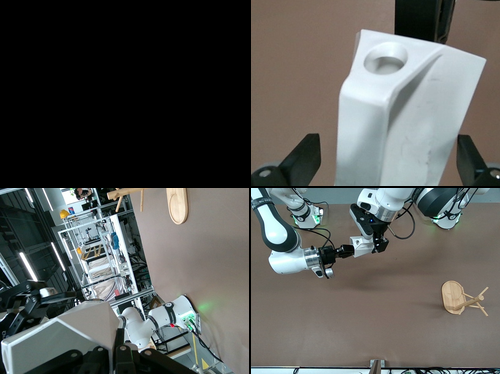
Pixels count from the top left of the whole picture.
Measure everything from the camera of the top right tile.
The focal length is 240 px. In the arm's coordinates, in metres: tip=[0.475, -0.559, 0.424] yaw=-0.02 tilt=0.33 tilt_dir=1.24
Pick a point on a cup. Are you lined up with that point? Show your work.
Cup: at (407, 124)
Spot straight below the gripper: (388, 149)
Gap right in the picture ≈ 0.012 m
Gap up in the picture ≈ 0.017 m
Picture right, in the arm's axes = (cos(yaw), sin(yaw)) = (cos(-0.02), sin(-0.02)) = (1.000, -0.020)
Picture up, in the arm's axes = (-sin(yaw), cos(yaw)) = (0.020, 1.000)
Move = gap right × picture right + gap up × picture up = 0.012 × (1.000, -0.020) + 0.017 × (0.020, 1.000) = (0.012, 0.017) m
New position = tip + move = (0.475, -0.559) + (0.012, 0.017) = (0.487, -0.542) m
Length of the move = √(0.012² + 0.017²) = 0.021 m
Lined up (within 0.02 m)? 0.021 ≥ 0.02, so no
